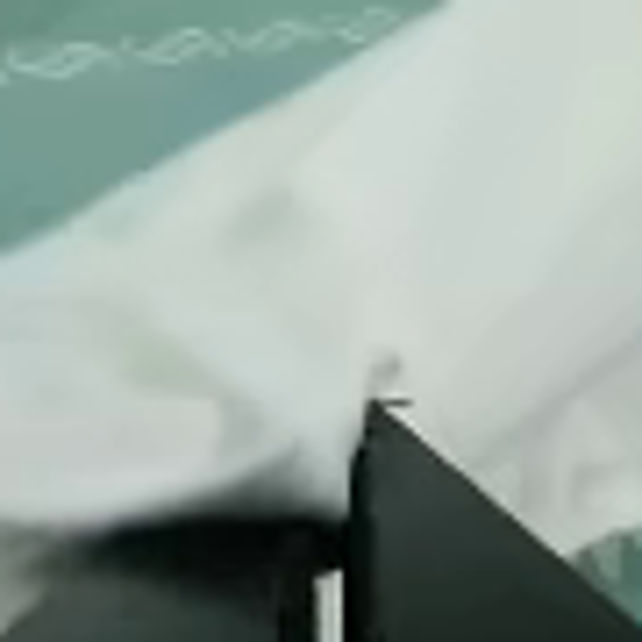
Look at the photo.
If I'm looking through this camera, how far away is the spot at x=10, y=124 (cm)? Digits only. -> 42.7
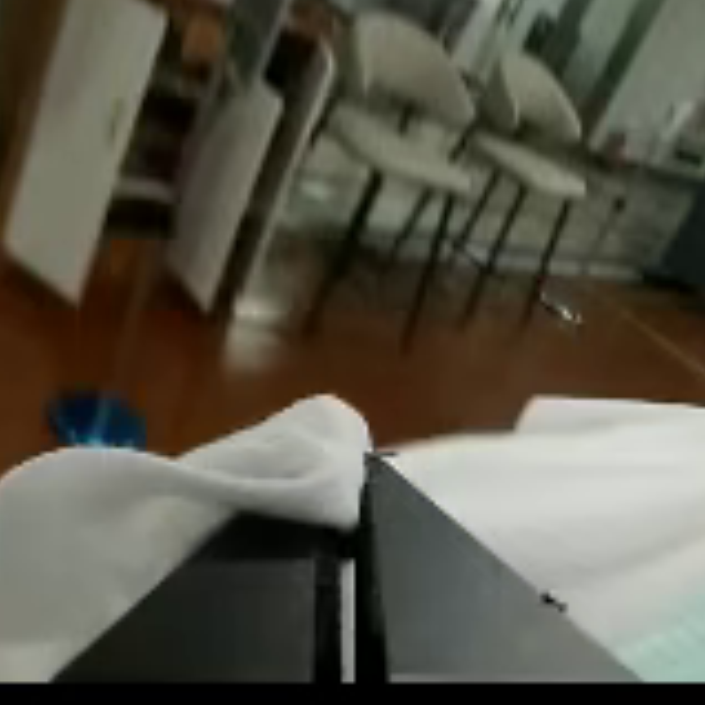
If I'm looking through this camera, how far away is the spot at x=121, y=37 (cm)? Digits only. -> 196.0
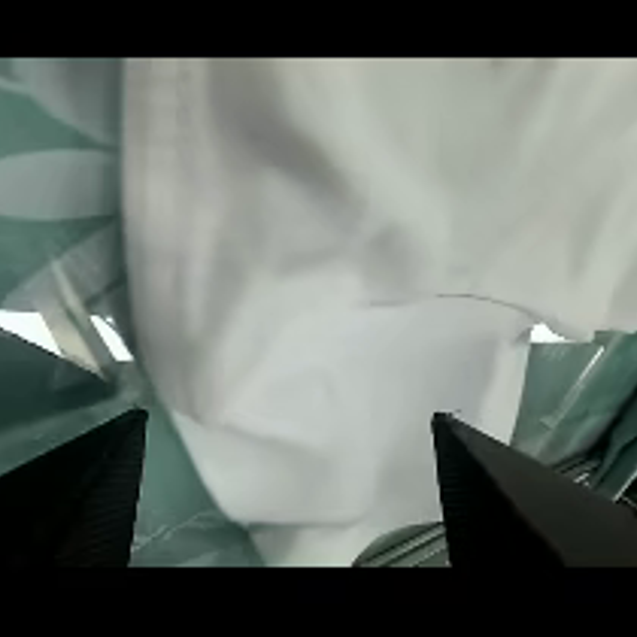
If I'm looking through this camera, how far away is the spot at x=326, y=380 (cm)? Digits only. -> 24.5
